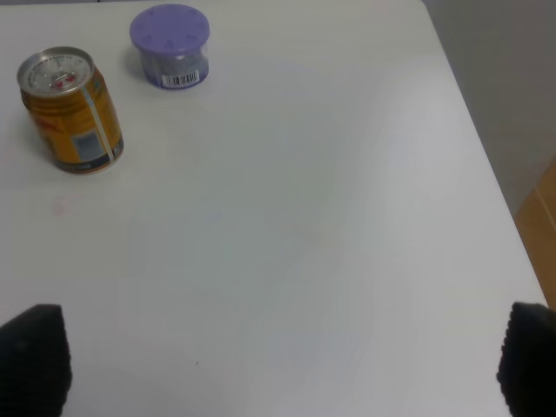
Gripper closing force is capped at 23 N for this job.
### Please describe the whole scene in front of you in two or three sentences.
A mostly bare, pale table fills the view, with an orange-gold can and a small purple-topped container near its far left corner. Two dark gripper fingers show at the lower left and right edges. Beyond the right side of the table there is a grey surface and a patch of brown.

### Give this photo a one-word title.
Tabletop

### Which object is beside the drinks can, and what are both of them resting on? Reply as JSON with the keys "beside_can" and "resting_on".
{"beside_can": "small tub with a purple lid", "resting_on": "white tabletop"}

### Using depth, how far is the gold can at 71,111 from the spot at pixel 406,310? A rough figure will do.
~12 inches

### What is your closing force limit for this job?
23 N

